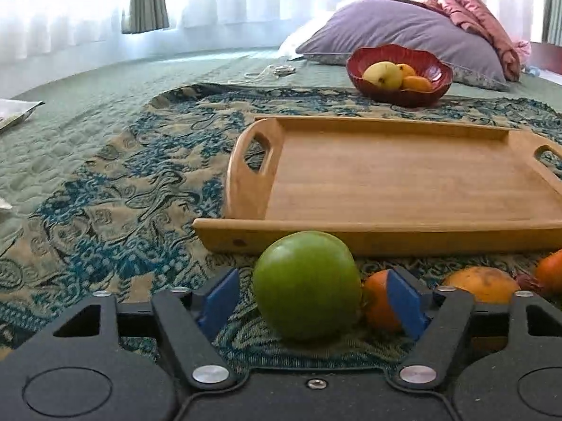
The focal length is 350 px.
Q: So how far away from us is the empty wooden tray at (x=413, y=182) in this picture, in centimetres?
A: 32.3 cm
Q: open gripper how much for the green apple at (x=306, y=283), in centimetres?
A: 5.3 cm
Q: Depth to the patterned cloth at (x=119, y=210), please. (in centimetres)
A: 27.6 cm
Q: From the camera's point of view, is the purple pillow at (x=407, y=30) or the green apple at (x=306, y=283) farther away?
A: The purple pillow
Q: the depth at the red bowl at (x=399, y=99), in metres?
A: 0.609 m
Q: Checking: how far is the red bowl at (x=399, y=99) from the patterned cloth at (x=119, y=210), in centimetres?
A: 49.6 cm
